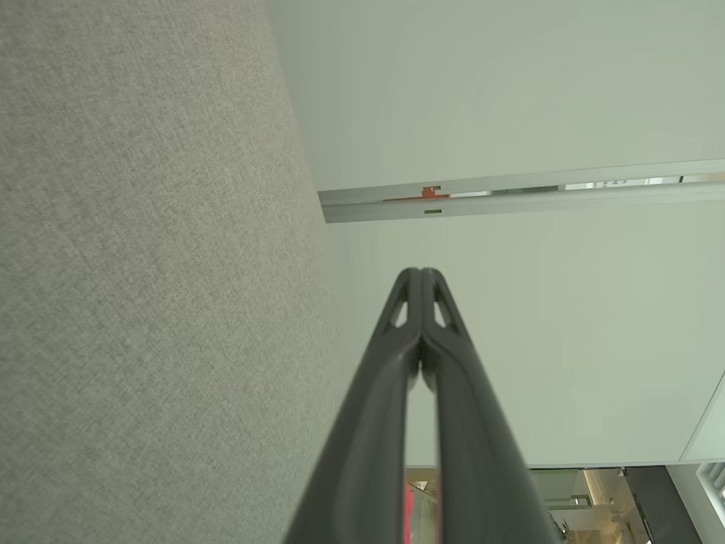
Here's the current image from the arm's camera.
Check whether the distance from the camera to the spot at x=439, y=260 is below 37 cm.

no

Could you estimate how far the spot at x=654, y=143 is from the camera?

58.7 cm

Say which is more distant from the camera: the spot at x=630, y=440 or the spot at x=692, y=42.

the spot at x=630, y=440

